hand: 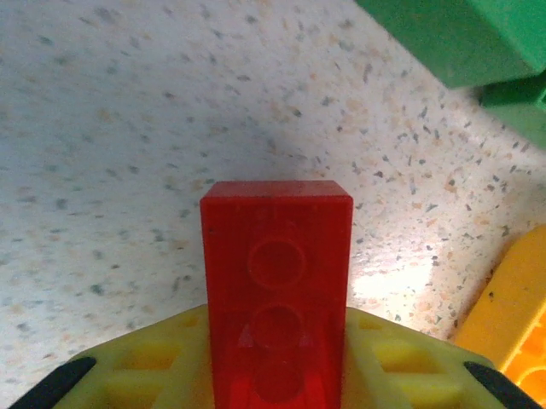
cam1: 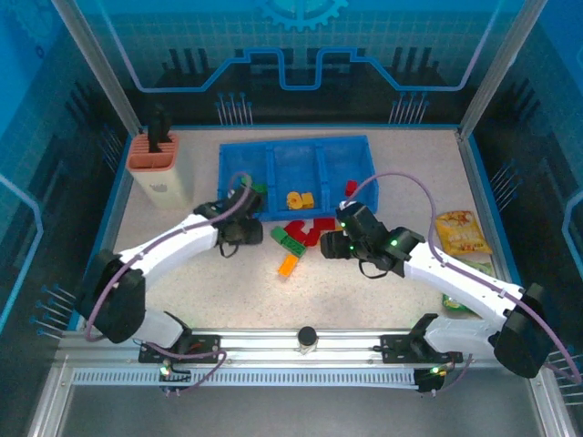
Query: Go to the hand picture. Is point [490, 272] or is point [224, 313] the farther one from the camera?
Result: Point [490, 272]
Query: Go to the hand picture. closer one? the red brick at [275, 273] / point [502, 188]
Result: The red brick at [275, 273]
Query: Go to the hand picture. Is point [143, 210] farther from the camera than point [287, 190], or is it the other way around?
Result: Point [143, 210]
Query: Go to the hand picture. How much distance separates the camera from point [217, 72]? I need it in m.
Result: 0.091 metres
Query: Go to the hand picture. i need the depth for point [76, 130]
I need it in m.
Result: 0.092 metres
